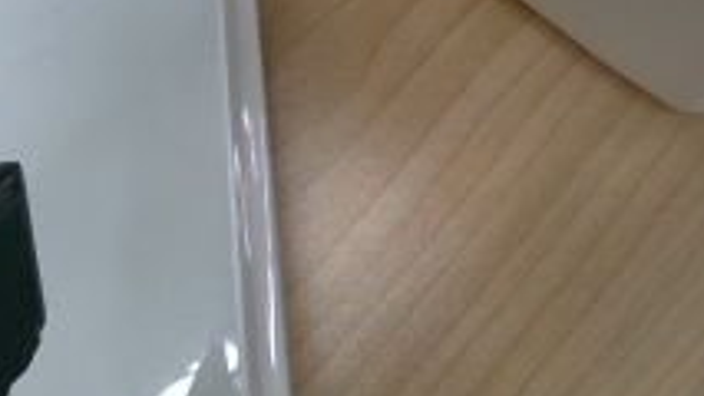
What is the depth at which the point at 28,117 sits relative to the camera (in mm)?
158

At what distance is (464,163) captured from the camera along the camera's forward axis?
0.500ft

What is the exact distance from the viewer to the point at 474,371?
136 millimetres

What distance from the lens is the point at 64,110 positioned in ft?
0.520

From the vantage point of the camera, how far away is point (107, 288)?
0.470ft

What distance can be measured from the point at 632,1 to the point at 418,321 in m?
0.073

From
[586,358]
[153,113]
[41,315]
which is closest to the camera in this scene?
[41,315]

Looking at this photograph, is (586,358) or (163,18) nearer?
(586,358)

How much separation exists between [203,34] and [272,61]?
0.018 meters

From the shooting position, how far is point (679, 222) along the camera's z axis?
14.6 cm

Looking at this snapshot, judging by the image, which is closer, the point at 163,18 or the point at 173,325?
the point at 173,325

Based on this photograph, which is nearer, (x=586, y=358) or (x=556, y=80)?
(x=586, y=358)

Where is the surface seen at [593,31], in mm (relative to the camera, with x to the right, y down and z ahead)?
(50, -35, 150)

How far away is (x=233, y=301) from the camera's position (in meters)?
0.142

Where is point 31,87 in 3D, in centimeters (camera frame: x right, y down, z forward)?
(-7.2, -2.5, 16.1)

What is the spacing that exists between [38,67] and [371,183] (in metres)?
0.081

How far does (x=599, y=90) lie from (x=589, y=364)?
60mm

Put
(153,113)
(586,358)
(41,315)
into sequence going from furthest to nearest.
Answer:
1. (153,113)
2. (586,358)
3. (41,315)

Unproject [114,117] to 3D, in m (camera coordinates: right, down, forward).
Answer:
(-0.052, -0.018, 0.158)

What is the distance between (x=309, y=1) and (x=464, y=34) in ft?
0.121

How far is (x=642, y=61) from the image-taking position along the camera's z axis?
14.4cm

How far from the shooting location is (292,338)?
139 millimetres

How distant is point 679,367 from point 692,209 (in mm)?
33
